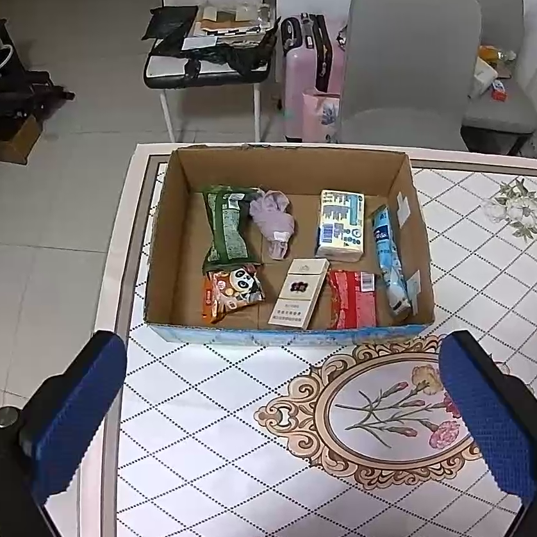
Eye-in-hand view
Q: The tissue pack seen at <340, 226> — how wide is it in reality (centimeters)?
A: approx. 6.5 cm
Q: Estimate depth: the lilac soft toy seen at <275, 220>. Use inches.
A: approx. 21.8 in
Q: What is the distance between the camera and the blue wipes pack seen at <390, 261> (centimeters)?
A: approx. 53.4 cm
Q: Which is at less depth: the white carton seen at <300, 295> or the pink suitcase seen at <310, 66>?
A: the white carton
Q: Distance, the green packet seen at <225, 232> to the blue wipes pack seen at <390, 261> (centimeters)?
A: approx. 23.3 cm
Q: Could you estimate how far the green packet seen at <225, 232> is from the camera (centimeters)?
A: approx. 52.7 cm
